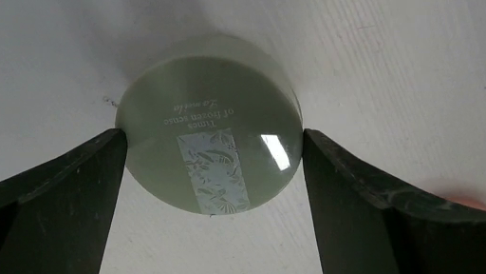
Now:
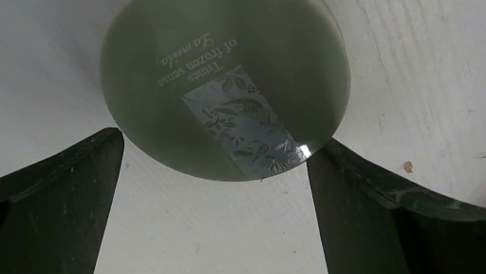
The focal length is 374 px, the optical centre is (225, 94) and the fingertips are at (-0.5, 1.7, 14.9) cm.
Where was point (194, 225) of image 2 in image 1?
[154, 253]
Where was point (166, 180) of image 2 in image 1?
[128, 210]
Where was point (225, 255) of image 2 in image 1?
out of view
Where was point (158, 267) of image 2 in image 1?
out of view
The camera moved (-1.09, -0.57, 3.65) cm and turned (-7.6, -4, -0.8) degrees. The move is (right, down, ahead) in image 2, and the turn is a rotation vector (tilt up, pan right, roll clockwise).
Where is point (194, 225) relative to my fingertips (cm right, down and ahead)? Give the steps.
In image 1: (154, 253)
Lens distortion: small
With the camera's turn undone = (154, 253) rotated by (7.6, 4, 0.8) degrees = (182, 195)
Shift in y = 195 - 225 = -30 px
Pixels from centre = 195 - 94 = 101 px
Depth = (focal length · move down - pixels from centre · move ahead) / shift = (374 · (-0.57) - 101 · 3.65) / (-30) = (-213.18 - 368.65) / (-30) = -581.83 / (-30) = 19.4 cm
Right of the camera = (x - centre x) · depth / focal length = (194 - 225) · 19.4 / 374 = -1.6 cm
Down from the camera = (y - centre y) · depth / focal length = (225 - 94) · 19.4 / 374 = 6.8 cm
Offset = (right, down, depth) - fingertips = (-1.6, 6.8, 19.4) - (-0.5, 1.7, 14.9) = (-1.1, 5.1, 4.5) cm
Would closing now pinch that exact spot? no
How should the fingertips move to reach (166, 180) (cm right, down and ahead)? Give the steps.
In image 1: (128, 210)
Lens distortion: small
With the camera's turn undone = (128, 210) rotated by (7.6, 4, 0.8) degrees = (157, 155)
Shift in y = 155 - 180 = -25 px
Pixels from centre = 155 - 94 = 61 px
Depth = (focal length · move down - pixels from centre · move ahead) / shift = (374 · (-0.57) - 61 · 3.65) / (-25) = (-213.18 - 222.65) / (-25) = -435.83 / (-25) = 17.4 cm
Right of the camera = (x - centre x) · depth / focal length = (166 - 225) · 17.4 / 374 = -2.7 cm
Down from the camera = (y - centre y) · depth / focal length = (180 - 94) · 17.4 / 374 = 4.0 cm
Offset = (right, down, depth) - fingertips = (-2.7, 4.0, 17.4) - (-0.5, 1.7, 14.9) = (-2.2, 2.3, 2.5) cm
Would closing now pinch that exact spot? no
